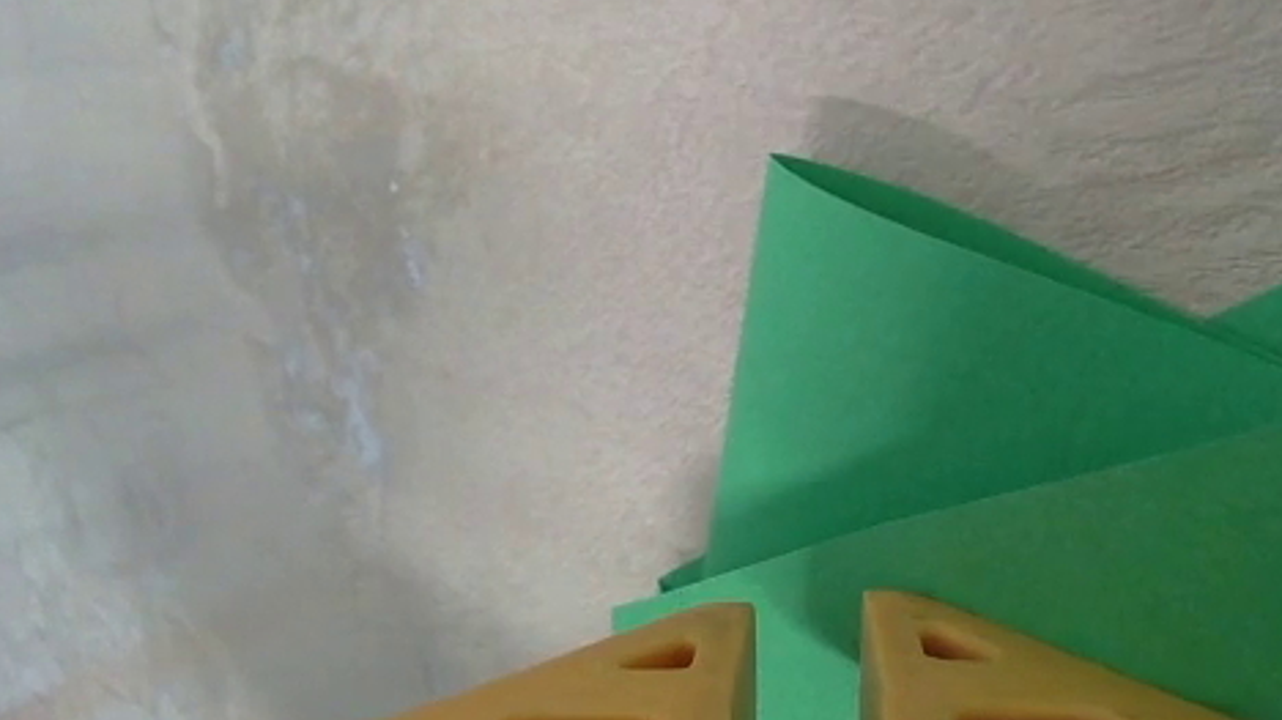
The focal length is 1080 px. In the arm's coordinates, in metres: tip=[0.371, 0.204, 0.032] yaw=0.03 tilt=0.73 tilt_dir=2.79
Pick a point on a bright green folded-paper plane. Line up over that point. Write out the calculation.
Bright green folded-paper plane: at (1277, 507)
Spot straight below the gripper: (818, 641)
Gap right in the image ≈ 0.039 m
Gap up in the image ≈ 0.026 m
Image right, in the arm's axes = (cos(yaw), sin(yaw)) = (cos(0.03), sin(0.03)) = (1.000, 0.030)
Image up, in the arm's axes = (-sin(yaw), cos(yaw)) = (-0.030, 1.000)
Move = gap right * image right + gap up * image up = 0.039 * (1.000, 0.030) + 0.026 * (-0.030, 1.000) = (0.038, 0.027) m
Target = tip + move = (0.371, 0.204) + (0.038, 0.027) = (0.409, 0.231) m
Length of the move = sqrt(0.038^2 + 0.027^2) = 0.047 m
Already lined up (within 0.02 m)? 0.047 >= 0.02, so no
